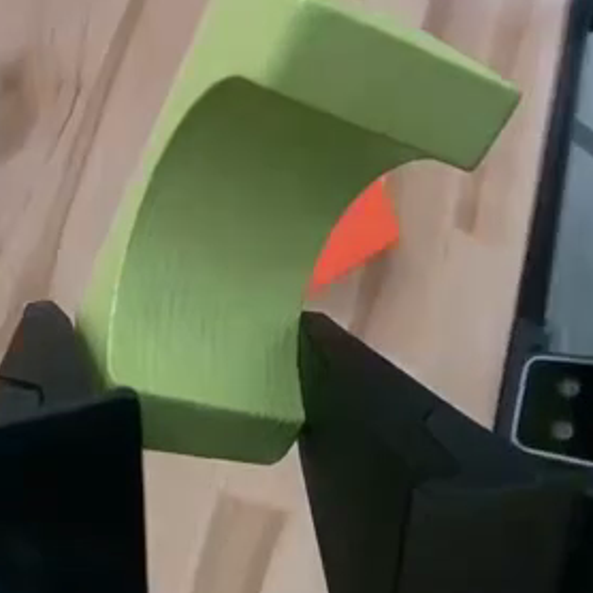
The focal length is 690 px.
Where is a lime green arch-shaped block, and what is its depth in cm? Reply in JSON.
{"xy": [325, 94], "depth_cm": 7.4}
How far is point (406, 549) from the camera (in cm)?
6.4
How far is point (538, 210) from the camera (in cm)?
34.2
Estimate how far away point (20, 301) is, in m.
0.215
